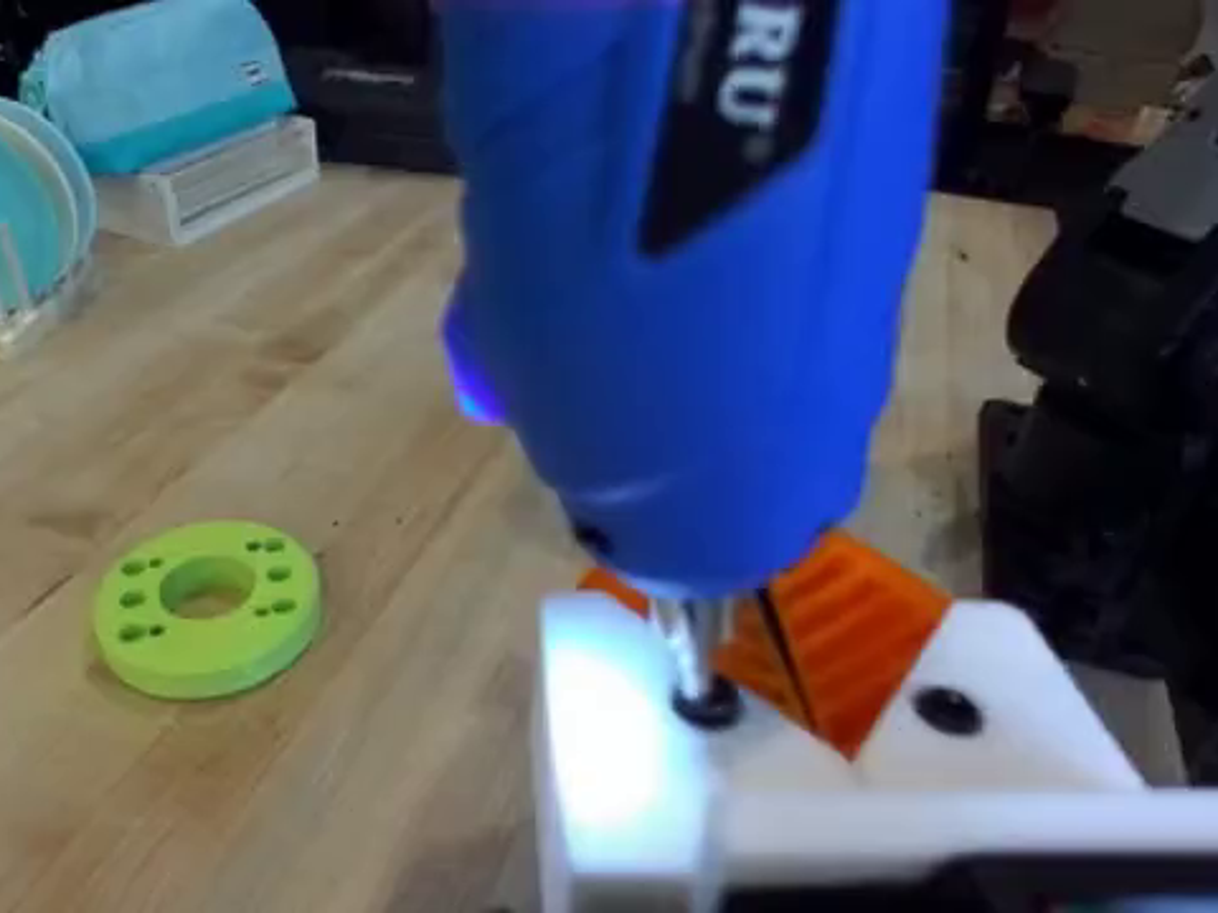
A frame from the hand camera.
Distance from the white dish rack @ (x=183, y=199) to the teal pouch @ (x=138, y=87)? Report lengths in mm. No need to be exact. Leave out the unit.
82

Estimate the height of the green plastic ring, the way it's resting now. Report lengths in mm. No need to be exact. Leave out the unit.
21

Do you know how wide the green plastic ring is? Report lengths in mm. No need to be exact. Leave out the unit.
89

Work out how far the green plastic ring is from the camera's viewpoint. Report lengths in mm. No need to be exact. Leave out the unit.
387

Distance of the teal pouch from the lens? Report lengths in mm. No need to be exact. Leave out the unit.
673

